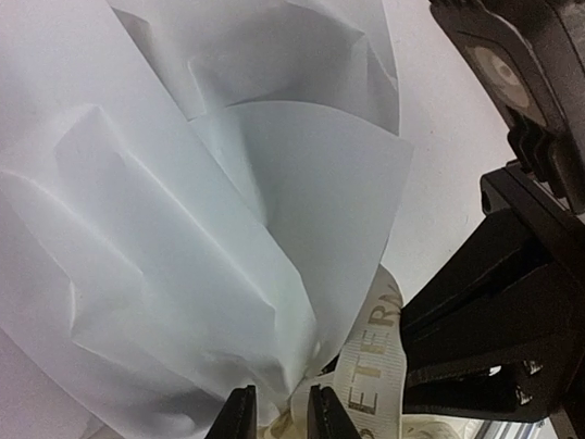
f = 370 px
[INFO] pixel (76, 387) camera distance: 8.7 cm.
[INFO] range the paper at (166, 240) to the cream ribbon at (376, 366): 6.9 cm.
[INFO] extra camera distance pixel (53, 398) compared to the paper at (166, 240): 3.8 cm.
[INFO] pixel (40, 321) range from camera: 7.4 cm.
